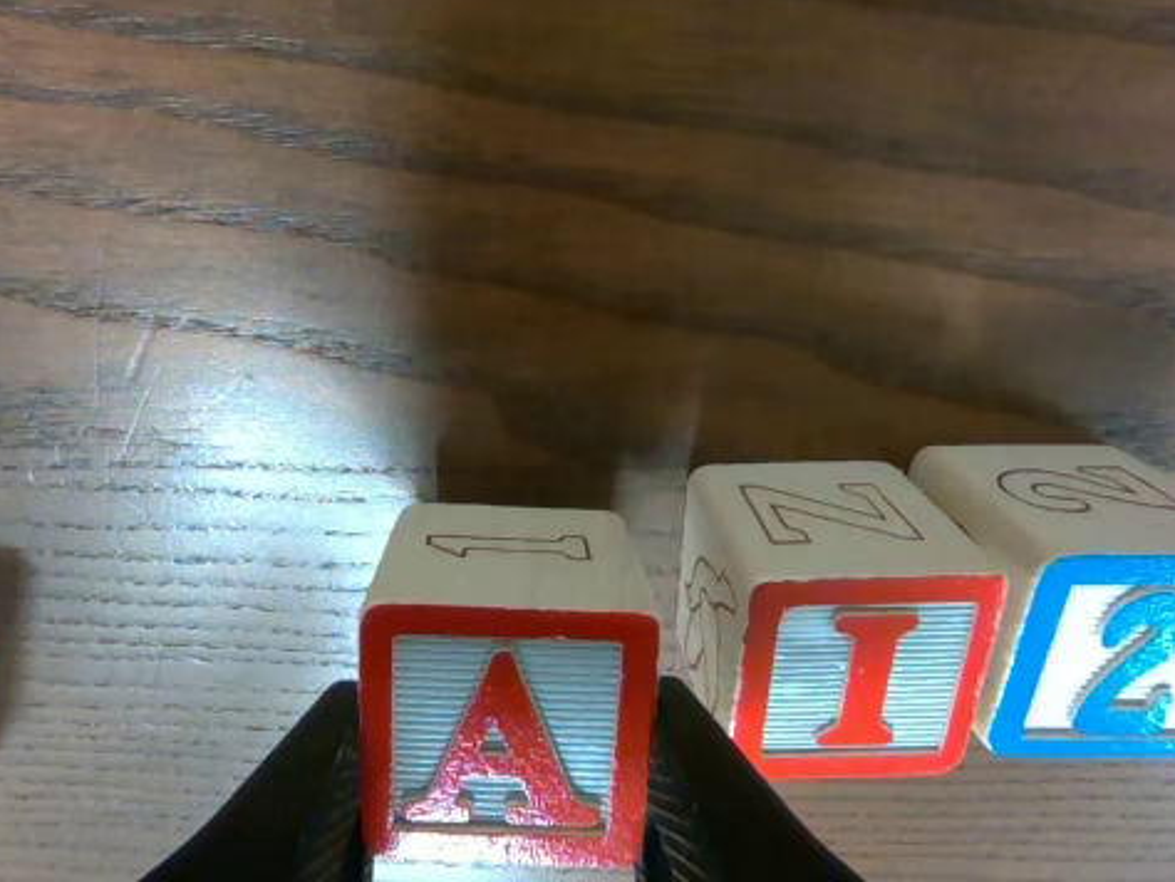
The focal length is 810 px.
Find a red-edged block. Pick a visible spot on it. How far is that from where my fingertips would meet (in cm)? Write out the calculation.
Where the fingertips would meet: pixel (488, 722), depth: about 9.5 cm
Red-edged block: pixel (896, 707), depth: about 9.5 cm
Ahead = object depth - fingertip depth = 9.5 - 9.5 = 0.0 cm
Right of the fingertips: about 4.8 cm
Down from the fingertips: about -0.2 cm
Total distance = sqrt(ahead^2 + right^2 + down^2) = sqrt(0.0^2 + 4.8^2 + (-0.2)^2) = 4.8 cm
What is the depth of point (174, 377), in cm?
11.0
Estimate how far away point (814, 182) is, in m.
0.101
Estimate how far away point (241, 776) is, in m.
0.139
